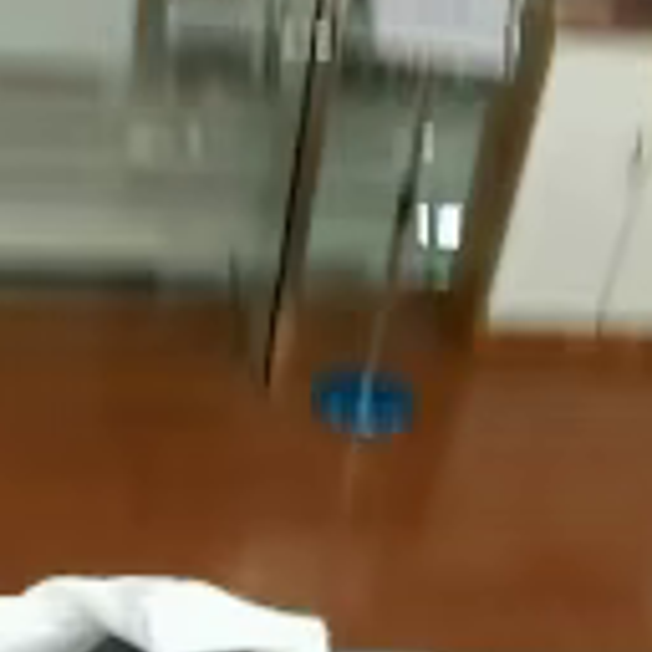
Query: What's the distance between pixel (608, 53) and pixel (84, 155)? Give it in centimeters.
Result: 115.1
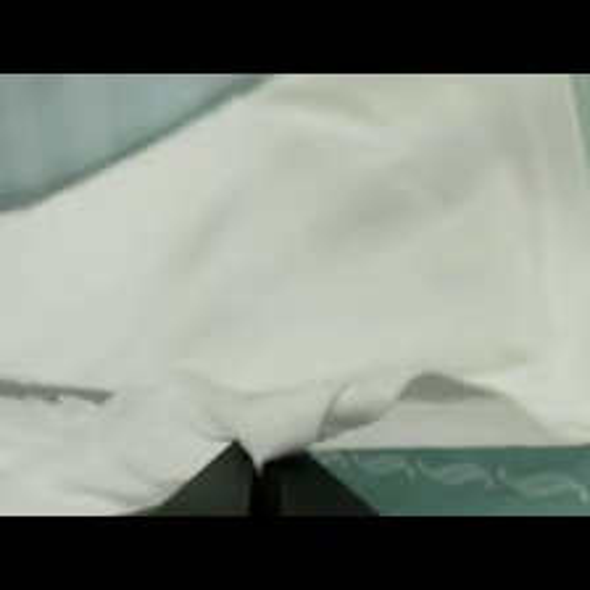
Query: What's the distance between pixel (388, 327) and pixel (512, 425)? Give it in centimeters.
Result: 6.4
